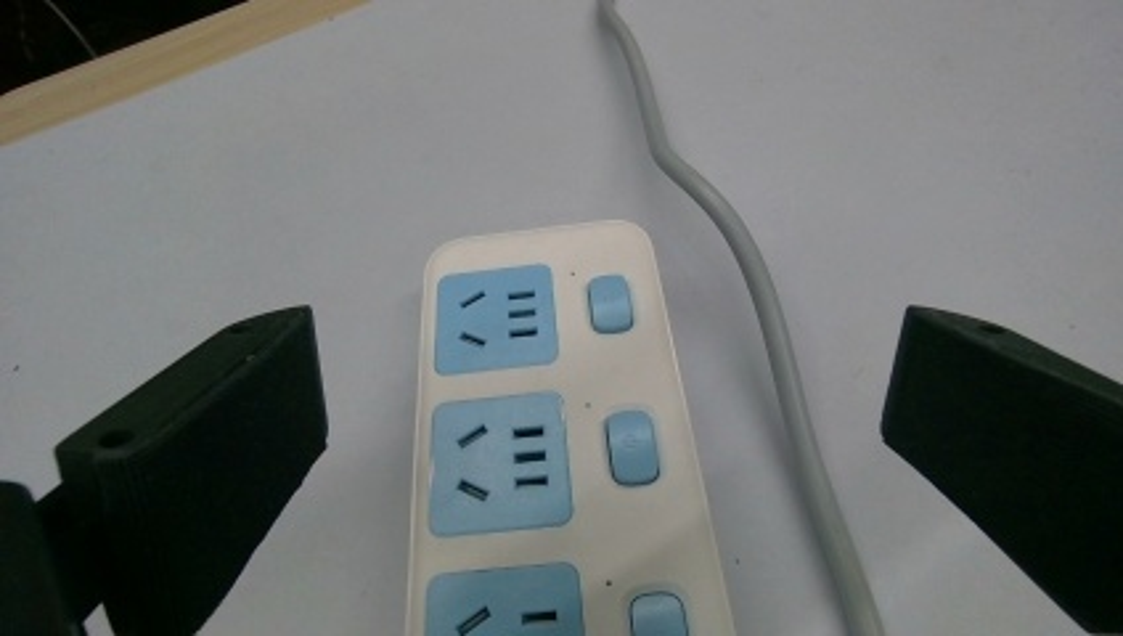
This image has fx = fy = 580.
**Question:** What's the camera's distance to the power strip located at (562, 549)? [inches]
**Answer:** approx. 5 inches

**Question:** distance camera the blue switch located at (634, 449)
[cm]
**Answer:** approx. 14 centimeters

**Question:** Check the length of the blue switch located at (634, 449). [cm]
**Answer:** approx. 2 centimeters

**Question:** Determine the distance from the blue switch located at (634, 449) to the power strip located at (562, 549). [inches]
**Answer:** approx. 1 inch

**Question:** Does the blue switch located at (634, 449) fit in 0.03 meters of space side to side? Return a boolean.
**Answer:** true

